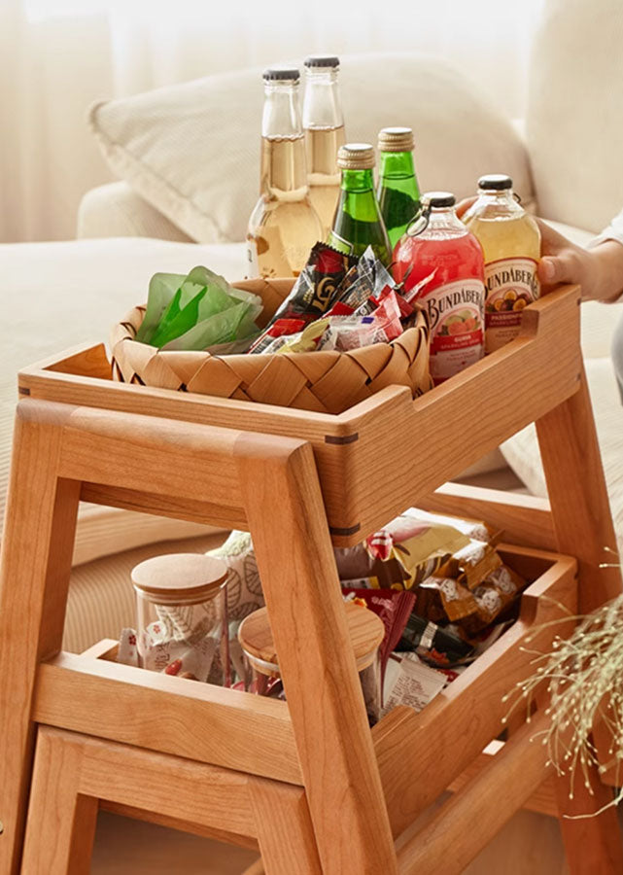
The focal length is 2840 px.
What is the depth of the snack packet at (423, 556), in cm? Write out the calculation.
Edges: (368, 585), (445, 523)
Real span ~ 8.9 cm
Apparent span = sqrt((445 - 368)**2 + (585 - 523)**2) = 99 px
Distance = focal length * real span / apparent span = 2840 * 8.9 / 99 = 255.3 cm
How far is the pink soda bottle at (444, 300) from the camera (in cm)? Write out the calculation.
Edges: (423, 198), (481, 359)
Real span ~ 14.1 cm
Apparent span = sqrt((481 - 423)**2 + (359 - 198)**2) = 171 px
Distance = focal length * real span / apparent span = 2840 * 14.1 / 171 = 234.2 cm
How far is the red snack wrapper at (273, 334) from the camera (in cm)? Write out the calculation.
Edges: (249, 354), (301, 318)
Real span ~ 5.1 cm
Apparent span = sqrt((301 - 249)**2 + (354 - 318)**2) = 63 px
Distance = focal length * real span / apparent span = 2840 * 5.1 / 63 = 229.9 cm
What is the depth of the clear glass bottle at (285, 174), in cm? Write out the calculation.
Edges: (285, 69), (285, 278)
Real span ~ 17.7 cm
Apparent span = 278 - 69 = 209 px
Distance = focal length * real span / apparent span = 2840 * 17.7 / 209 = 240.5 cm
